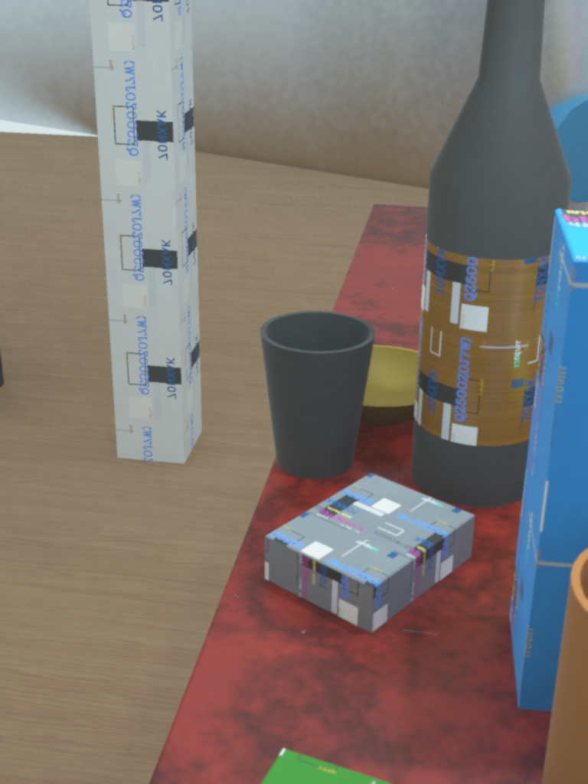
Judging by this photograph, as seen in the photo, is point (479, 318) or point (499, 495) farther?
point (499, 495)

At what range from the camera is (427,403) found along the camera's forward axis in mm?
639

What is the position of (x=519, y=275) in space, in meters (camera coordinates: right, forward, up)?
(0.119, 0.587, 0.062)

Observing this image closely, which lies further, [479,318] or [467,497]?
[467,497]

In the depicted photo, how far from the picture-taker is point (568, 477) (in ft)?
1.435

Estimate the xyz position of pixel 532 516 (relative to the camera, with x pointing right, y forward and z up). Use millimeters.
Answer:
(103, 479, -54)

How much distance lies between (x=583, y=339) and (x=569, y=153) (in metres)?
0.504

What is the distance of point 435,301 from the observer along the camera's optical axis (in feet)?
2.009

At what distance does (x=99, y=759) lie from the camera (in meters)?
1.501

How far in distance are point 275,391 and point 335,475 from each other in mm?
66

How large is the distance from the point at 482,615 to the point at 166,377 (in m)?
1.673

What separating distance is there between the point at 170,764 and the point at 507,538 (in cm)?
24.3

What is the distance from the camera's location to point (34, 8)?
5077 millimetres

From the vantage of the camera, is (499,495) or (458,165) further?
(499,495)

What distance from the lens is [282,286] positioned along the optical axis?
128.31 inches

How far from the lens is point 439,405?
0.631 metres

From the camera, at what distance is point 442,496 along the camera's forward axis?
651 millimetres
